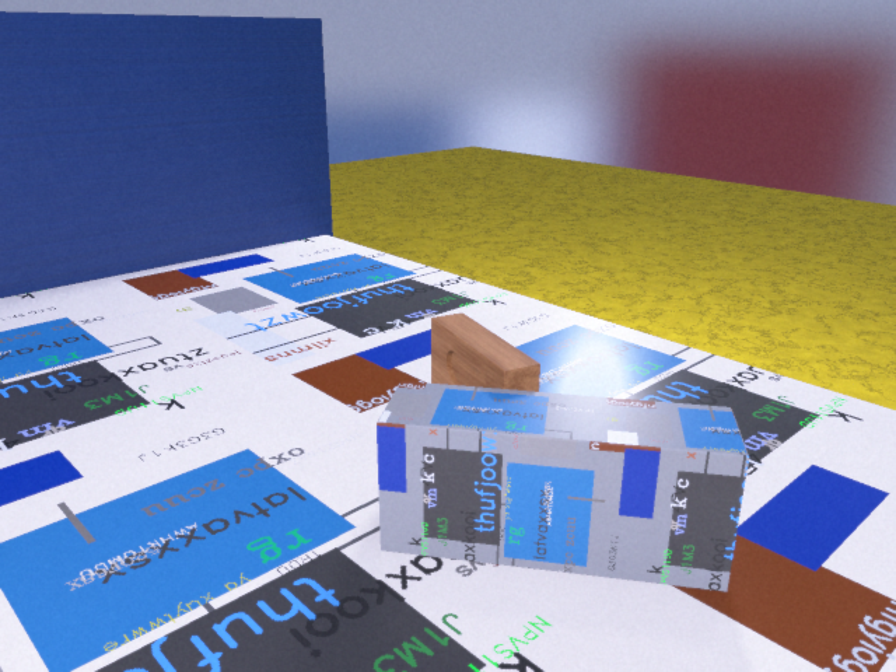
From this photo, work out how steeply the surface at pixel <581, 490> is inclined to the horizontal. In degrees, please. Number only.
90
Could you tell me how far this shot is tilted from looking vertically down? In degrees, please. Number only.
69
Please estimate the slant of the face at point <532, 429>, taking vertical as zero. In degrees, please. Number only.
89
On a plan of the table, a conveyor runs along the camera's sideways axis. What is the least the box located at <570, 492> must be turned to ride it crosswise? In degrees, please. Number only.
80
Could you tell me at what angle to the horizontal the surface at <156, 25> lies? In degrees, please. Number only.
90
